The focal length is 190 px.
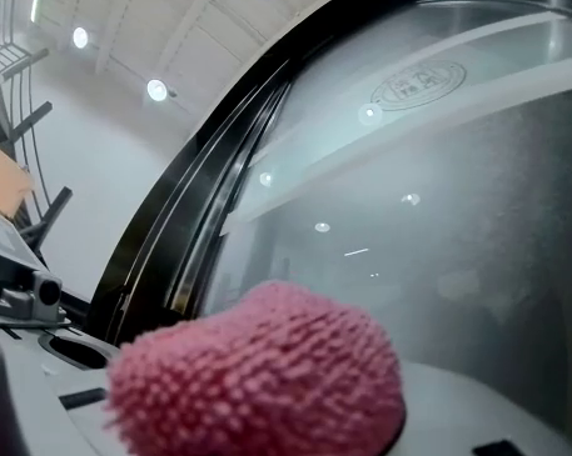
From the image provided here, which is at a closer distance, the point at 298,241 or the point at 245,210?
the point at 298,241

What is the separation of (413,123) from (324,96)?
27.6 cm

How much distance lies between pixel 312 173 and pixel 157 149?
559.8cm

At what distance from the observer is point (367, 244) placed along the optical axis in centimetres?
12.3

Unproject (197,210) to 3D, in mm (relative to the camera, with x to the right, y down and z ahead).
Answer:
(-141, -29, 285)

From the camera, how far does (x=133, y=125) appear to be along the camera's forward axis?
12.416 feet

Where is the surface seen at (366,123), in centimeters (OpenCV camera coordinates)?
(9.4, -12.7, 20.0)

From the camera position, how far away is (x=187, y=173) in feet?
1.761

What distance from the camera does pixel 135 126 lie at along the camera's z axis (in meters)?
3.833

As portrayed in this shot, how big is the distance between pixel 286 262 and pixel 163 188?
4.541ft

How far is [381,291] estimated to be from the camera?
0.100 metres

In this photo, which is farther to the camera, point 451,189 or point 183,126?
point 183,126

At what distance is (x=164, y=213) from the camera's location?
1.485 ft

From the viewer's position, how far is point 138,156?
378.9 cm

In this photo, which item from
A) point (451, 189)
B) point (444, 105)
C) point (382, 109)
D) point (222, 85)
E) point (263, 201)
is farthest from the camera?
point (222, 85)

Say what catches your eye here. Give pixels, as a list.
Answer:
- pink nubbly cloth [267,410]

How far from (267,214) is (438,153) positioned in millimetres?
196

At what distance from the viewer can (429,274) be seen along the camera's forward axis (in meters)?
0.085
